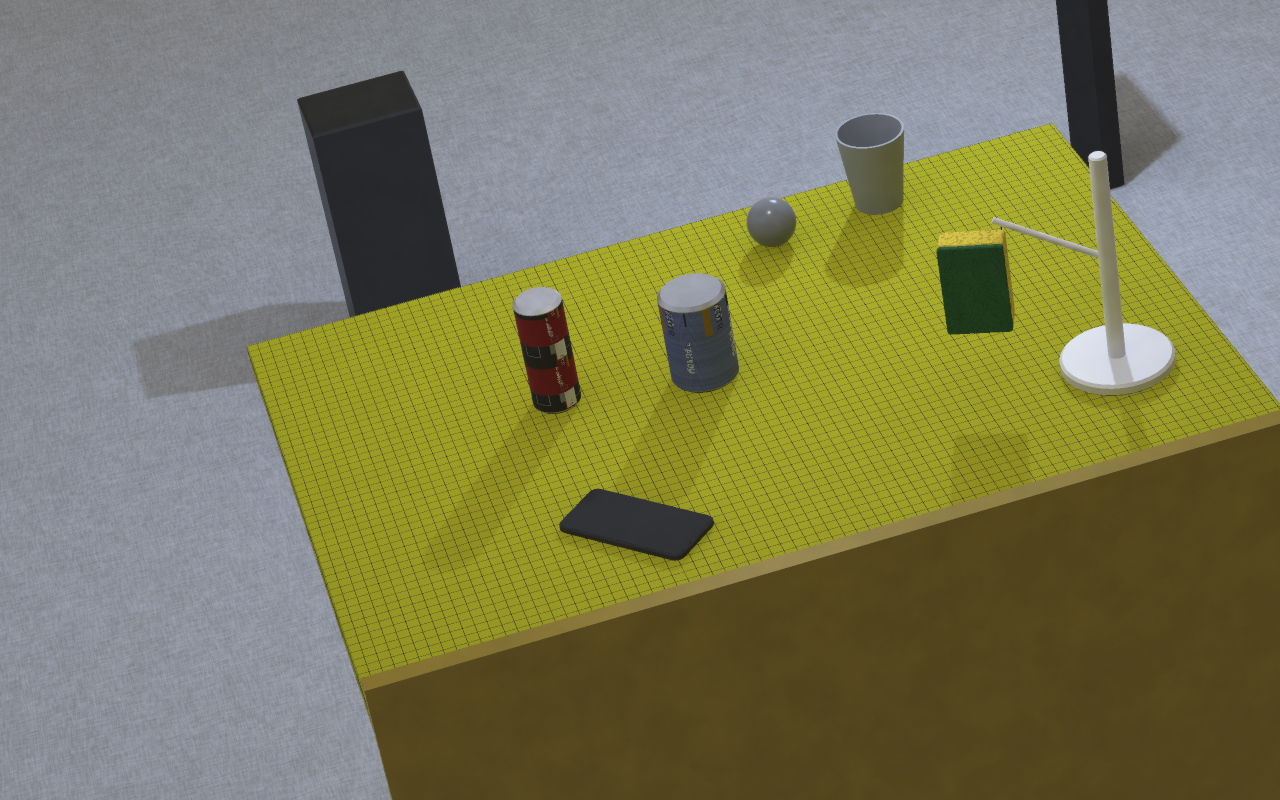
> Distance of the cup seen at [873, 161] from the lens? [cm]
394 cm.
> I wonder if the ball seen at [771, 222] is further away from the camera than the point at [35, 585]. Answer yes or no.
No.
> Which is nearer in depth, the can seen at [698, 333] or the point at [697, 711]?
The point at [697, 711].
